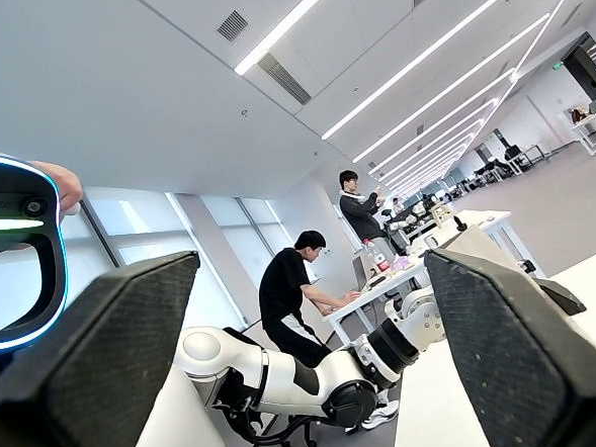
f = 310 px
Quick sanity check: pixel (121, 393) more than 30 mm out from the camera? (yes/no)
Yes

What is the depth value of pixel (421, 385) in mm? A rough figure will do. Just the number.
595

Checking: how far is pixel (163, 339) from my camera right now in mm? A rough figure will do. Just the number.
80

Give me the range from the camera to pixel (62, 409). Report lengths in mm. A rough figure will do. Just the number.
51

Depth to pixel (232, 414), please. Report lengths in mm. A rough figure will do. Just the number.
316

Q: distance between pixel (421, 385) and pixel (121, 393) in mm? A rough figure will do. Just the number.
669

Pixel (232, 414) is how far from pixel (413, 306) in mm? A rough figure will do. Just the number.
233

